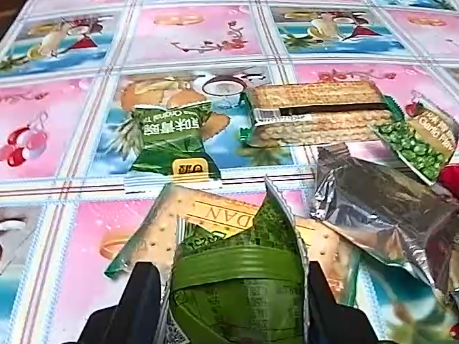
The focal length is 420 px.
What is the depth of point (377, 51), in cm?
36.5
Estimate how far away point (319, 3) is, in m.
0.462
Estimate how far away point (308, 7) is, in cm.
45.3
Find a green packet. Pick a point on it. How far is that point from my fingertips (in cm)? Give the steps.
Where the fingertips would meet: pixel (227, 273), depth ≈ 13.1 cm
Green packet: pixel (239, 288), depth ≈ 9.8 cm
Ahead = object depth - fingertip depth = 9.8 - 13.1 = -3.3 cm
Right of the fingertips ≈ 0.3 cm
Down from the fingertips ≈ -0.5 cm
Distance = √(ahead² + right² + down²) = √((-3.3)² + 0.3² + (-0.5)²) = 3.4 cm
